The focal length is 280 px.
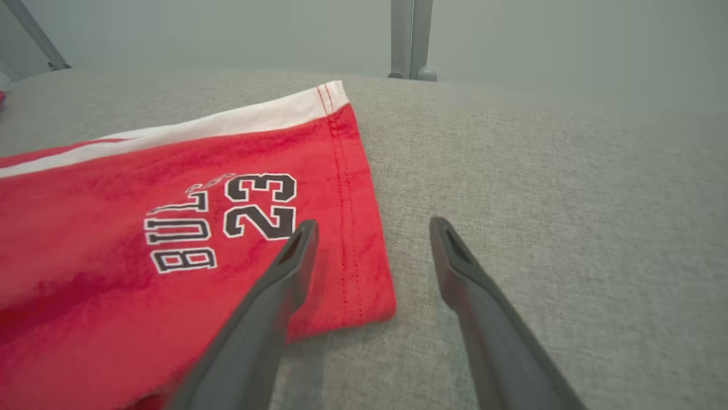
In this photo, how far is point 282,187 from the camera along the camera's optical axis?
144 millimetres

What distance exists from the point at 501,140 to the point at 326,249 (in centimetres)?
13.9

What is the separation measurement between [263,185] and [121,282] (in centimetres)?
7.1

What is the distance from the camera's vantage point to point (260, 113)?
0.571 ft

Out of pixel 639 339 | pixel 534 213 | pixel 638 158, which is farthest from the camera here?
pixel 638 158

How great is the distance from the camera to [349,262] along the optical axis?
0.12 m

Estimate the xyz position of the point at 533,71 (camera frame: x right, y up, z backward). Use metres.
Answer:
(0.307, 0.239, -0.497)

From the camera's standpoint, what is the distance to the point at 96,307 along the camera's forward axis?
0.11 m

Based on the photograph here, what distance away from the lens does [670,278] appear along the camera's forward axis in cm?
11.6

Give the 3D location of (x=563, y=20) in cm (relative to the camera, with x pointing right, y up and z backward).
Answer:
(31.9, 29.2, -43.1)

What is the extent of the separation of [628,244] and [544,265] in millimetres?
46

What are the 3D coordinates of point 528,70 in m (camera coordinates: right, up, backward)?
(0.298, 0.241, -0.499)

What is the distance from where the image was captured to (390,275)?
4.64 inches

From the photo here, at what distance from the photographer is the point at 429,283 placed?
120 millimetres

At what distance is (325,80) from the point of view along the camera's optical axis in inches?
10.63

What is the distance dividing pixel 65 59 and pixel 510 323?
1219 mm

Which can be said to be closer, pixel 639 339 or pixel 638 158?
pixel 639 339

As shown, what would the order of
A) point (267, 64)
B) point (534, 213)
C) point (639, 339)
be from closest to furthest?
1. point (639, 339)
2. point (534, 213)
3. point (267, 64)

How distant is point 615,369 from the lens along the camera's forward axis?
0.315 feet

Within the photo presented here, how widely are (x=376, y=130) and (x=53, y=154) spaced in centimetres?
19.6

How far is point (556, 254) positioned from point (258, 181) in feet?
0.48

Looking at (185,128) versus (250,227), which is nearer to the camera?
(250,227)

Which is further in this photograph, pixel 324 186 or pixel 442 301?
pixel 324 186
